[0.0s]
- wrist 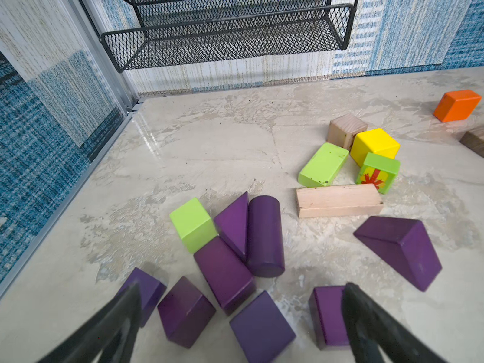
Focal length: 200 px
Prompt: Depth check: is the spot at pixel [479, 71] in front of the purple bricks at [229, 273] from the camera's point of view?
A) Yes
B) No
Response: B)

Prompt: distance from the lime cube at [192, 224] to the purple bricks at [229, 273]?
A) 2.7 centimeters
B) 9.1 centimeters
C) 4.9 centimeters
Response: C)

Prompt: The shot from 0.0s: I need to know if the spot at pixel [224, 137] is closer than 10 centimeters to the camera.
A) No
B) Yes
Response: A)

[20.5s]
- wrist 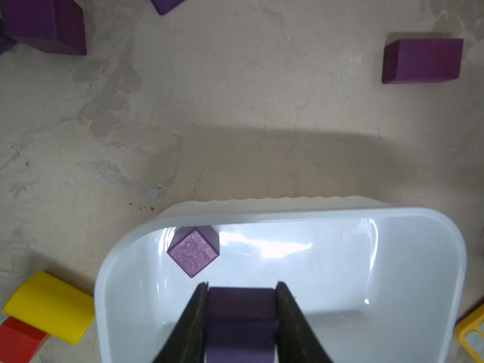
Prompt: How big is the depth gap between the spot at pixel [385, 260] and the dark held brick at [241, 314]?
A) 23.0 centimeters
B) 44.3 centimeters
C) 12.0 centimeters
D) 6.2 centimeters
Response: C)

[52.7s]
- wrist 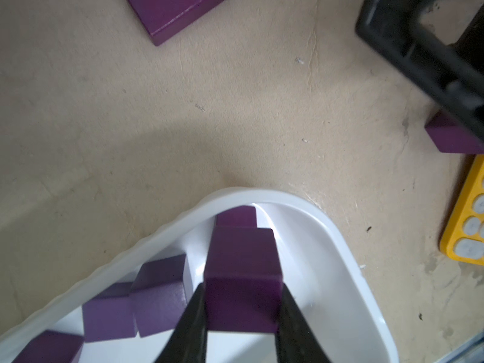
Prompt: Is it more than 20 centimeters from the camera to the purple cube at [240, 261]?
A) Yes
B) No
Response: B)

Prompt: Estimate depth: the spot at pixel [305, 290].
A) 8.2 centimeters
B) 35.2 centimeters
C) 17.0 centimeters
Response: C)

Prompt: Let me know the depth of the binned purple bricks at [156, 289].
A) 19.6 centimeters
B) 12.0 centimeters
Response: B)

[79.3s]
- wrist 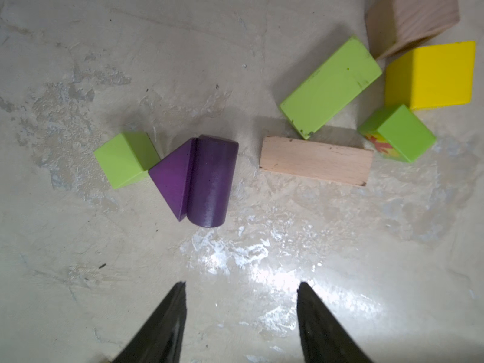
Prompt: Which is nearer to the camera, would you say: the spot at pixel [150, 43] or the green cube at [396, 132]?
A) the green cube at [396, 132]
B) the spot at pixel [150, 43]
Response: A)

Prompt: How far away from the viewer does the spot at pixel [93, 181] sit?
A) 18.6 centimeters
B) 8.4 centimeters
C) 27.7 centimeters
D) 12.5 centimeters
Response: A)

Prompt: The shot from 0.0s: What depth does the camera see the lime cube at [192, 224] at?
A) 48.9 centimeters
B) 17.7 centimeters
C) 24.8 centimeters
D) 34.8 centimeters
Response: B)

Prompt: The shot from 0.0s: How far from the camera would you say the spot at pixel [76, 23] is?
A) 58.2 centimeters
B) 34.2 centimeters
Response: B)

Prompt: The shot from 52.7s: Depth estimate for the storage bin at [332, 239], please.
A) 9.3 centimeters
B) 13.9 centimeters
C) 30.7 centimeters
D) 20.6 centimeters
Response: A)

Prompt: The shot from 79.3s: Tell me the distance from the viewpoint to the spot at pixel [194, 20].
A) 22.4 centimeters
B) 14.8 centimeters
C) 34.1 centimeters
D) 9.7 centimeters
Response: B)

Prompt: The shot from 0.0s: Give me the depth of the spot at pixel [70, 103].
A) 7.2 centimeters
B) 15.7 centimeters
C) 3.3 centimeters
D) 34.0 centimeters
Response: D)

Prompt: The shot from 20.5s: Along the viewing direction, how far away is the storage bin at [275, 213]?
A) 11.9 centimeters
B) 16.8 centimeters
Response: A)

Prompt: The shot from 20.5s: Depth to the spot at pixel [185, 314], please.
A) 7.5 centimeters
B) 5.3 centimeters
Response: A)

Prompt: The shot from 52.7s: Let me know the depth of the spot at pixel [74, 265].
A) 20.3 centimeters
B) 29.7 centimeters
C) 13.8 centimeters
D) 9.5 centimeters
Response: C)

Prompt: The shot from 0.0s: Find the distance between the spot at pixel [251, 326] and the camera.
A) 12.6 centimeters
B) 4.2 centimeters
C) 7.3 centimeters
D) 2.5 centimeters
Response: A)

